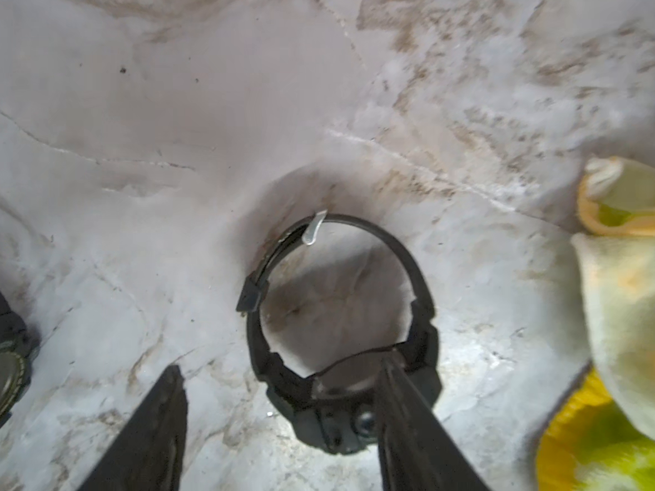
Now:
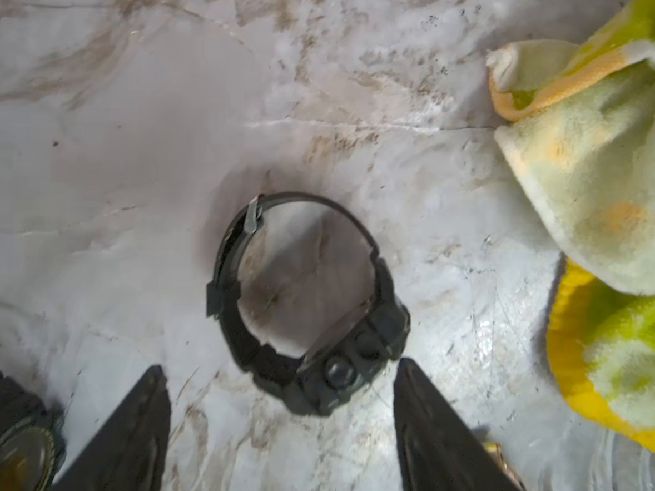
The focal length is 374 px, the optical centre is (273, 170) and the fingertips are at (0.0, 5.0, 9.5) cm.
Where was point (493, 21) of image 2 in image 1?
[604, 127]
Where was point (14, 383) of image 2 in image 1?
[1, 298]
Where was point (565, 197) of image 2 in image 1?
[618, 324]
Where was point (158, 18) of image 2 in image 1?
out of view
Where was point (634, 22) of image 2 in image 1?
out of view
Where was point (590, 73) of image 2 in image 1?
out of view
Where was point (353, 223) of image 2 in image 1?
[407, 271]
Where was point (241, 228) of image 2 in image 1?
[298, 236]
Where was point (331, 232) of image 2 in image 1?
[374, 267]
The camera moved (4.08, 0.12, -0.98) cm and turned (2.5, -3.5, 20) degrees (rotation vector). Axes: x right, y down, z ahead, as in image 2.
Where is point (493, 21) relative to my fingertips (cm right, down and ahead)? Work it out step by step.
In image 1: (604, 127)
Lens distortion: small
With the camera's turn undone = (604, 127) rotated by (-2.5, 3.5, -20) degrees = (608, 22)
Disparity in x = 608 - 493 = 115 px
Pixels from centre = 608 - 273 = 335 px
Depth = (focal length * move right - pixels from centre * move ahead) / disparity = (374 * 4.08 - 335 * (-0.98)) / 115 = (1525.92 - (-328.3)) / 115 = 1854.22 / 115 = 16.1 cm
Right of the camera ≈ 9.5 cm
Down from the camera ≈ -6.0 cm
Offset = (right, down, depth) - fingertips = (9.5, -6.0, 16.1) - (0.0, 5.0, 9.5) = (9.5, -11.0, 6.6) cm
Between the fingers? no
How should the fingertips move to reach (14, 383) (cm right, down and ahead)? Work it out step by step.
In image 1: (1, 298)
Lens distortion: small
With the camera's turn undone = (1, 298) rotated by (-2.5, 3.5, -20) degrees = (90, 392)
Disparity in x = 90 - 14 = 76 px
Pixels from centre = 90 - 273 = -183 px
Depth = (focal length * move right - pixels from centre * move ahead) / disparity = (374 * 4.08 - (-183) * (-0.98)) / 76 = (1525.92 - 179.34) / 76 = 1346.58 / 76 = 17.7 cm
Right of the camera ≈ -12.2 cm
Down from the camera ≈ 9.4 cm
Offset = (right, down, depth) - fingertips = (-12.2, 9.4, 17.7) - (0.0, 5.0, 9.5) = (-12.2, 4.4, 8.2) cm
Between the fingers? no
